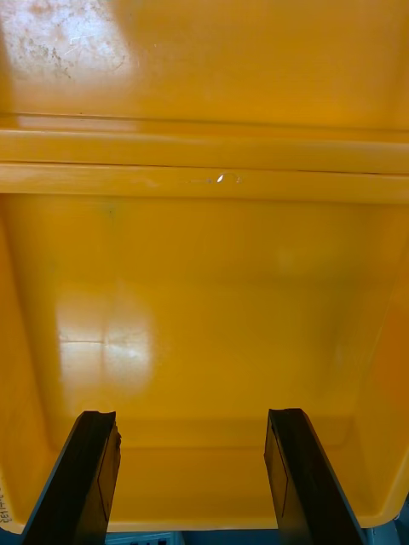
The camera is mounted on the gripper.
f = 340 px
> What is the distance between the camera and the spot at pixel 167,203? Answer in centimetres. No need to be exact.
23 cm.
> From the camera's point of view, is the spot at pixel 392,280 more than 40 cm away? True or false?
False.
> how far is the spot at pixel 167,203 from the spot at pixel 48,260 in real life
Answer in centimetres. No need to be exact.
10 cm.
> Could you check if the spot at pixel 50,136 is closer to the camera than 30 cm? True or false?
True.
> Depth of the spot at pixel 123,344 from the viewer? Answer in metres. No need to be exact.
0.28 m.
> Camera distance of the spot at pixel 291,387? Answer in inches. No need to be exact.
12 in.
